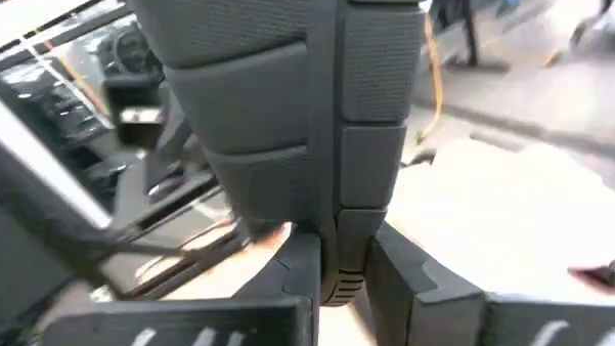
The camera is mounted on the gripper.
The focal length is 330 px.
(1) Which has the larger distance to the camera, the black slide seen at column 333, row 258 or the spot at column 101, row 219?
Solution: The spot at column 101, row 219, by depth.
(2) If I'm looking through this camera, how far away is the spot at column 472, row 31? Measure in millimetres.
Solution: It's about 3161 millimetres away.
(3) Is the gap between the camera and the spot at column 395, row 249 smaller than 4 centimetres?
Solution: no
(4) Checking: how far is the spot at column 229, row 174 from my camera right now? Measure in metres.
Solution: That's 0.093 metres.
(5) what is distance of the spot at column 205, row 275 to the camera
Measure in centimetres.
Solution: It's 80.1 centimetres away.
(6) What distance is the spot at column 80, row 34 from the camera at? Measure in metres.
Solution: Maybe 3.277 metres.
